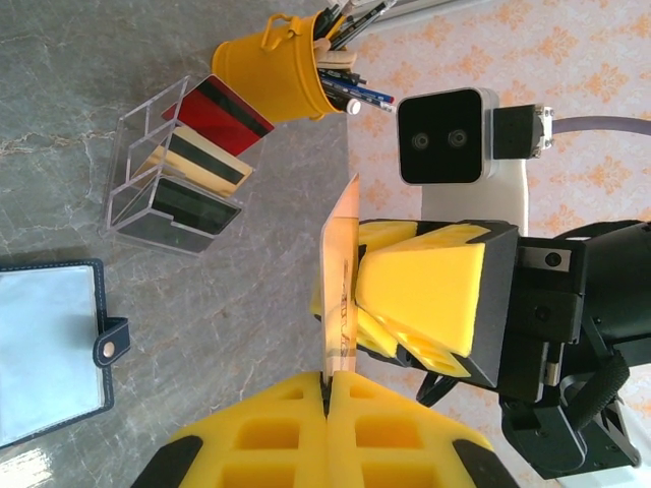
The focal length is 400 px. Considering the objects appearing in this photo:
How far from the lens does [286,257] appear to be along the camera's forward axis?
0.522 meters

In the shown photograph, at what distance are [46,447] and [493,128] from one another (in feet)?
1.043

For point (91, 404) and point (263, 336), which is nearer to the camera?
point (91, 404)

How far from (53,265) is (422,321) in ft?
0.776

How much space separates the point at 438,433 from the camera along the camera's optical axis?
2.52 inches

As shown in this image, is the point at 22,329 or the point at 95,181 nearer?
the point at 22,329

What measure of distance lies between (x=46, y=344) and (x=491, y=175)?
26.9 centimetres

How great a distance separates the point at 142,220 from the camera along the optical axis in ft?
0.919

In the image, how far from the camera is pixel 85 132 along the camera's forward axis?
0.280 meters

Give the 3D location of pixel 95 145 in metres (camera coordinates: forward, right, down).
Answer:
(0.286, -0.162, -0.071)

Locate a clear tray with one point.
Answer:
[120,198]

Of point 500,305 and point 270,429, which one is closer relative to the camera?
point 270,429

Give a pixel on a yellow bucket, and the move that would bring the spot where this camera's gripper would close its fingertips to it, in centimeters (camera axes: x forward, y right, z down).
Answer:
(280,66), offset (27.1, -3.8, -19.8)

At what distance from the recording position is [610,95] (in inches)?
23.40

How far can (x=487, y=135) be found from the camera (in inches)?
7.08

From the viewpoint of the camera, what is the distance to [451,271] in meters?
0.115

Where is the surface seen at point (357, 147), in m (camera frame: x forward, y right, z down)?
(0.771, 0.071, -0.187)

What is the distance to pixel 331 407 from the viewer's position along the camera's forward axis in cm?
7.3
